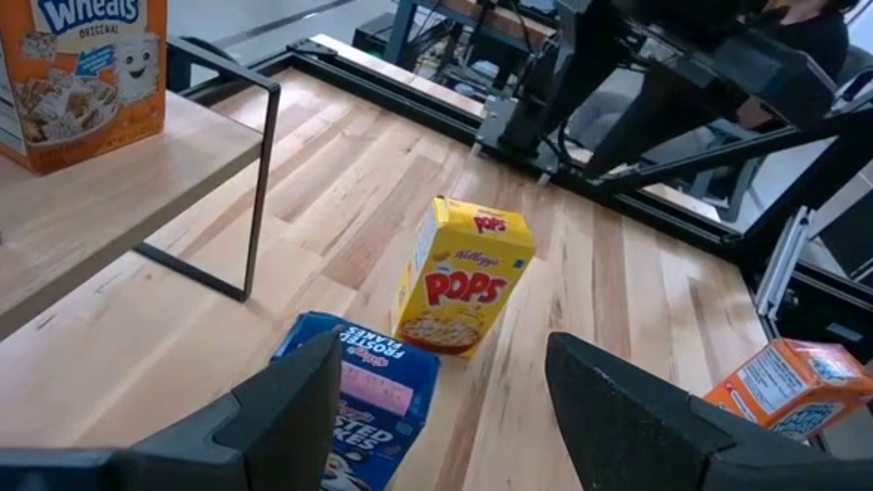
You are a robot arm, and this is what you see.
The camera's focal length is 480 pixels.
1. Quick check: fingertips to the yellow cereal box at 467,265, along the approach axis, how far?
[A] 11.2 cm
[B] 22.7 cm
B
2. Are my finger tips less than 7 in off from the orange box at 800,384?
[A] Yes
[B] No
B
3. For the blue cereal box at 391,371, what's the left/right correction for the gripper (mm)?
17 mm left
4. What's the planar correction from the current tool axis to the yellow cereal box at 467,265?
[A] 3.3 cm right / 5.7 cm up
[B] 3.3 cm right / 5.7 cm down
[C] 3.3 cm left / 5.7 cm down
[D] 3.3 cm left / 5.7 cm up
B
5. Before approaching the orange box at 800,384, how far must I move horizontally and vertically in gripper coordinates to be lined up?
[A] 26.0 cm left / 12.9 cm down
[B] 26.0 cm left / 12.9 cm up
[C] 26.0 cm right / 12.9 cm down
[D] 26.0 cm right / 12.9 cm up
C
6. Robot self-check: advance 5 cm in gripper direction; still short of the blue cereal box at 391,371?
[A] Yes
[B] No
A
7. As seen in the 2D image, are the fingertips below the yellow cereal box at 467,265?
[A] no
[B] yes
B
